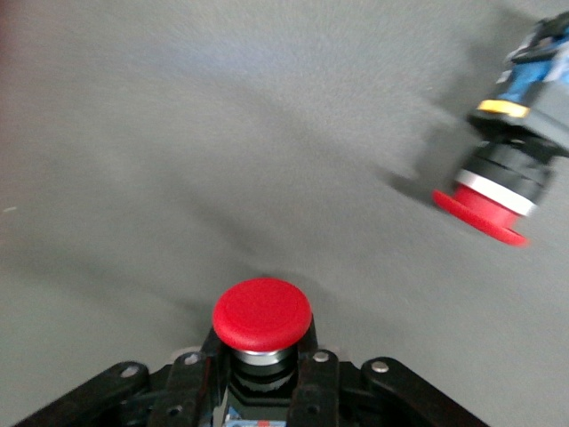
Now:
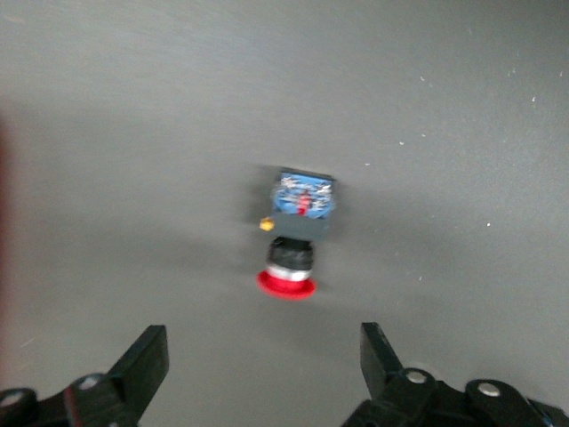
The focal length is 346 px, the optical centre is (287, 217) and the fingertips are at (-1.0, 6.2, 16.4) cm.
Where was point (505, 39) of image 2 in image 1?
out of view
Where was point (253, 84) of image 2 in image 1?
out of view
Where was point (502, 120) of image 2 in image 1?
out of view
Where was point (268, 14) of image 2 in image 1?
out of view
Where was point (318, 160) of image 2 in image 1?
out of view
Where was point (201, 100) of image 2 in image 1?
out of view
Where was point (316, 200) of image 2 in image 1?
out of view
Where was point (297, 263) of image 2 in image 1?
[520, 185]
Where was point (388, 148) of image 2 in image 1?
out of view
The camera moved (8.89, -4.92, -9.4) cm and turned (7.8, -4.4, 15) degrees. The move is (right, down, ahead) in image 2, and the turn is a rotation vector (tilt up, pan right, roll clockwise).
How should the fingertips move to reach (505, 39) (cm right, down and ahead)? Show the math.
In image 1: out of view, so can't triangulate
Estimated depth ≈ 20.3 cm
Right of the camera ≈ 13.0 cm
Down from the camera ≈ -10.6 cm
From the fingertips = (right, down, depth) − fingertips = (13.0, -10.6, 20.3) − (-1.0, 6.2, 16.4) = (14.0, -16.8, 3.9) cm
Between the fingers? no
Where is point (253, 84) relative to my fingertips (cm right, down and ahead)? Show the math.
In image 1: out of view, so can't triangulate
Estimated depth ≈ 21.1 cm
Right of the camera = (x − centre x) × depth ÷ focal length = (253 − 287) × 21.1 ÷ 346 = -2.1 cm
Down from the camera = (y − centre y) × depth ÷ focal length = (84 − 217) × 21.1 ÷ 346 = -8.1 cm
From the fingertips = (right, down, depth) − fingertips = (-2.1, -8.1, 21.1) − (-1.0, 6.2, 16.4) = (-1.1, -14.3, 4.7) cm
Between the fingers? no
